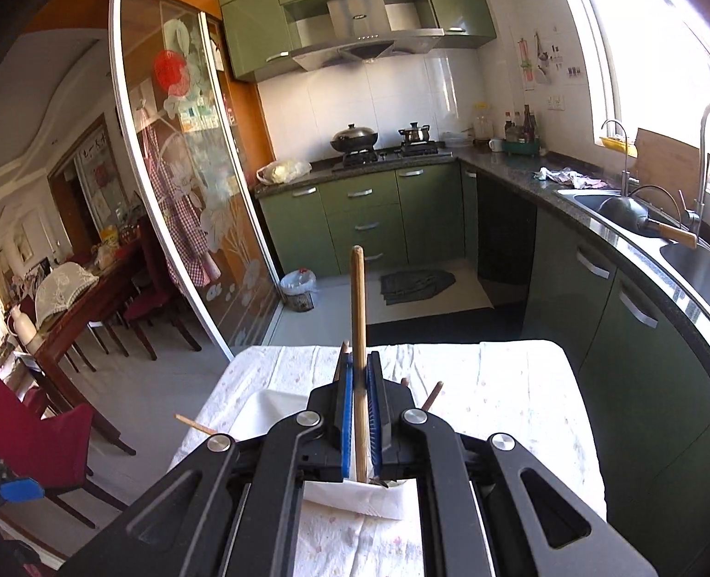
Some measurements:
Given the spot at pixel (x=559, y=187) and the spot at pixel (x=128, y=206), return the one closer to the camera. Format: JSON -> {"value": "spot at pixel (x=559, y=187)"}
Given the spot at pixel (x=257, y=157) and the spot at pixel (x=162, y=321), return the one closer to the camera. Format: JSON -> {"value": "spot at pixel (x=257, y=157)"}
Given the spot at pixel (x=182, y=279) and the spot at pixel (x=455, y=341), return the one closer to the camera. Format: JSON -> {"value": "spot at pixel (x=182, y=279)"}
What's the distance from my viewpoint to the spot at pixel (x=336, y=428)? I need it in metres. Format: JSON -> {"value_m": 0.08}
